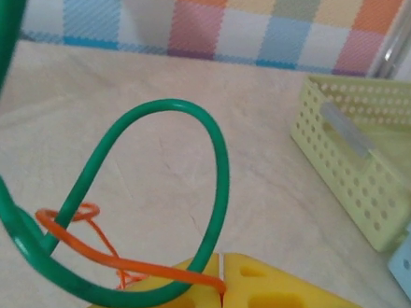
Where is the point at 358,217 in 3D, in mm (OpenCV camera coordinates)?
(150, 62, 359)

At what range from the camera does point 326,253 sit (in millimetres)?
330

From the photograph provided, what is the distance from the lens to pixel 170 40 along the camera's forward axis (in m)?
0.641

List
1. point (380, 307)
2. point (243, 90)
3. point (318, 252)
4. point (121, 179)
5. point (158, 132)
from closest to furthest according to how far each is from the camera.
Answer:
point (380, 307) → point (318, 252) → point (121, 179) → point (158, 132) → point (243, 90)

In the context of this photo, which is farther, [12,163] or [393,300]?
[12,163]

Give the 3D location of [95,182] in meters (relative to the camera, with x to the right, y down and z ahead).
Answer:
(-0.101, 0.026, 0.340)

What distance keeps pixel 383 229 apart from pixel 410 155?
215 mm

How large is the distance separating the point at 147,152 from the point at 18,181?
4.89 inches

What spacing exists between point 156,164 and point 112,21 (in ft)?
1.103

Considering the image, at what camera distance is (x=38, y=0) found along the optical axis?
559mm

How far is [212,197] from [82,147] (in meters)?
0.141

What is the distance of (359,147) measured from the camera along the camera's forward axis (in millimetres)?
334

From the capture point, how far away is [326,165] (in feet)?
1.313

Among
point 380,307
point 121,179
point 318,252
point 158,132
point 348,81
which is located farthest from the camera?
point 348,81

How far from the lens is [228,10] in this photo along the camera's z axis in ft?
2.055

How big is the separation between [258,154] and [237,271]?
1.151ft

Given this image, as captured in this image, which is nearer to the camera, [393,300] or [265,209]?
[393,300]

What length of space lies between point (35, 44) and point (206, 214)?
0.377 m

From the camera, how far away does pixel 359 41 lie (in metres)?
0.721

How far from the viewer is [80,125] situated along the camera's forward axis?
0.403m

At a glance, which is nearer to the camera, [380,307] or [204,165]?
[380,307]

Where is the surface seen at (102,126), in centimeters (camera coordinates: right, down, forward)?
(-11.4, -3.1, 41.0)

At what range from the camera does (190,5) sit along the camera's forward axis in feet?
1.997
